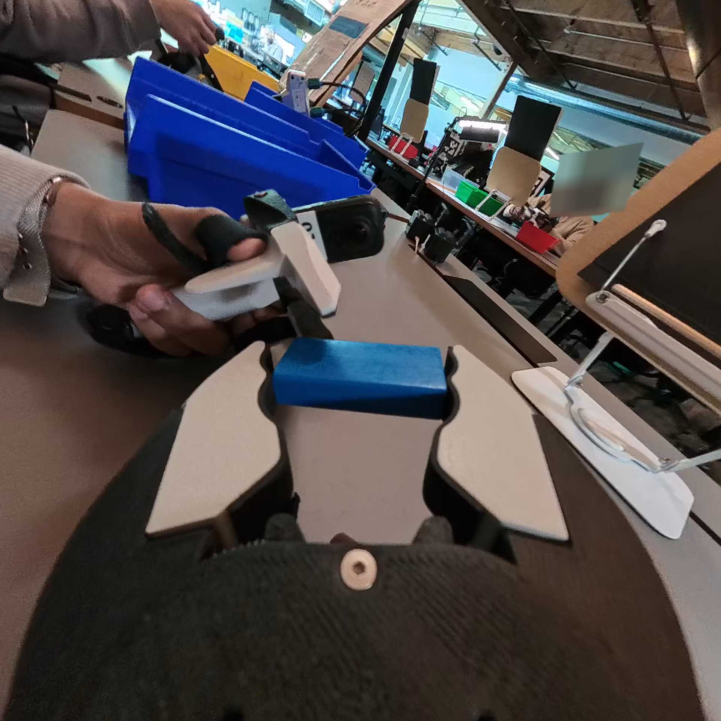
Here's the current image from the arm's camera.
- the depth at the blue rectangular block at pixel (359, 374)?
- 0.105 m
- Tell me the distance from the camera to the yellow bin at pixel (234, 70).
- 1.021 m
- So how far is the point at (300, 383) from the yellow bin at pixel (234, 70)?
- 1.407 m
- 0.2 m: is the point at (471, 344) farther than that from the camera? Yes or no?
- Yes
